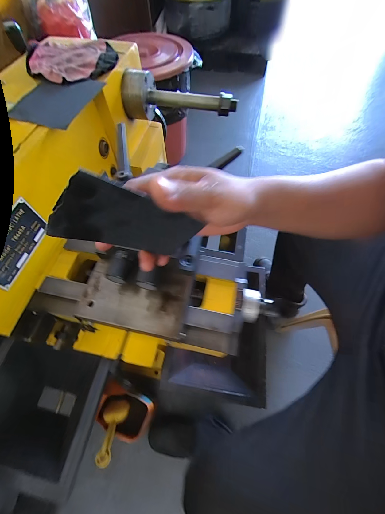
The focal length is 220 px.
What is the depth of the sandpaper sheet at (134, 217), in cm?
18.7
